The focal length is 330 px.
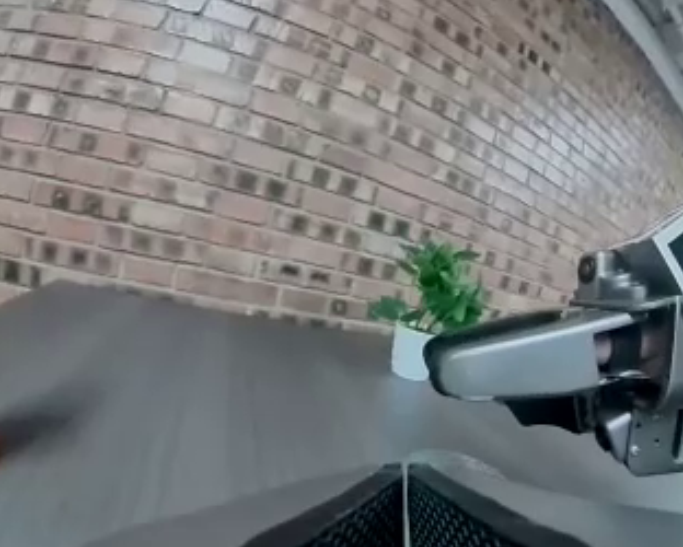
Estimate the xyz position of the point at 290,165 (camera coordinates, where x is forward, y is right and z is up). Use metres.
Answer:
(0.752, -0.121, 0.247)

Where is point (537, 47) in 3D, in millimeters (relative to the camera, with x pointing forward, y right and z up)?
(888, 628, 799)

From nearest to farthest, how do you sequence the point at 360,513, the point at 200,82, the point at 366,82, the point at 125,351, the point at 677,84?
the point at 360,513, the point at 125,351, the point at 200,82, the point at 366,82, the point at 677,84

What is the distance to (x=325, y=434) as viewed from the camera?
0.362 meters

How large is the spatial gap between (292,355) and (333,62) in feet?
2.201

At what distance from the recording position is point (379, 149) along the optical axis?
0.805 meters

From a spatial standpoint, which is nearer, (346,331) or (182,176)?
(182,176)

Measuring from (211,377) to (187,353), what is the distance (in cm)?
7.9

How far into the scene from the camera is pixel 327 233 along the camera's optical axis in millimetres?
802

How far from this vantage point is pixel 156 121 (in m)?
0.656

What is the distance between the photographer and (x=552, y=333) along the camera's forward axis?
11.7 cm

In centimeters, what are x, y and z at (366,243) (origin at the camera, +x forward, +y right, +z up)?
(83.6, 6.2, 7.5)

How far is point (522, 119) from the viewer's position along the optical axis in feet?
3.002

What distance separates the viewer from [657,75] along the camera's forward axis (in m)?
1.131

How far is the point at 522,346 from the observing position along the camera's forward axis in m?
0.119

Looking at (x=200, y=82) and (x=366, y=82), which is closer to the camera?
(x=200, y=82)

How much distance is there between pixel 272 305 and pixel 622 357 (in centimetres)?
73.6

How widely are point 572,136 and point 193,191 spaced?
48.65 inches

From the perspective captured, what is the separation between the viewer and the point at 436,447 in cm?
37.3

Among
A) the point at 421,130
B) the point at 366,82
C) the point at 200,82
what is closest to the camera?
the point at 200,82

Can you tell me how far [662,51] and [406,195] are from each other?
1.886m

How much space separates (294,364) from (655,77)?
7.091ft

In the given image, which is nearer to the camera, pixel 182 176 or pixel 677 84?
pixel 182 176
